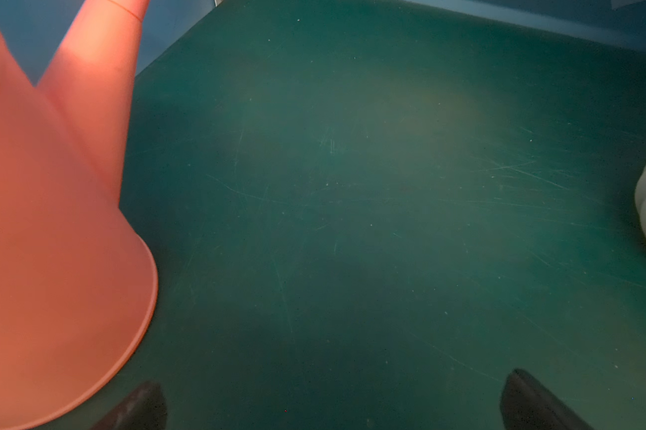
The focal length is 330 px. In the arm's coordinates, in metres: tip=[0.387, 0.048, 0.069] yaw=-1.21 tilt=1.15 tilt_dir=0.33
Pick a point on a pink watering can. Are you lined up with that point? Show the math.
Pink watering can: at (8, 268)
Going straight down, the gripper lands at: (315, 428)
Error right in the image ≈ -0.083 m
Error up in the image ≈ 0.023 m
Image right, in the arm's axes = (cos(yaw), sin(yaw)) = (cos(-1.21), sin(-1.21)) = (0.353, -0.936)
Image up, in the arm's axes = (-sin(yaw), cos(yaw)) = (0.936, 0.353)
Move = error right × image right + error up × image up = -0.083 × (0.353, -0.936) + 0.023 × (0.936, 0.353) = (-0.008, 0.086) m
New position = tip + move = (0.387, 0.048) + (-0.008, 0.086) = (0.379, 0.134) m
Length of the move = √((-0.008)² + 0.086²) = 0.086 m
Lined up (within 0.02 m)? 0.086 ≥ 0.02, so no
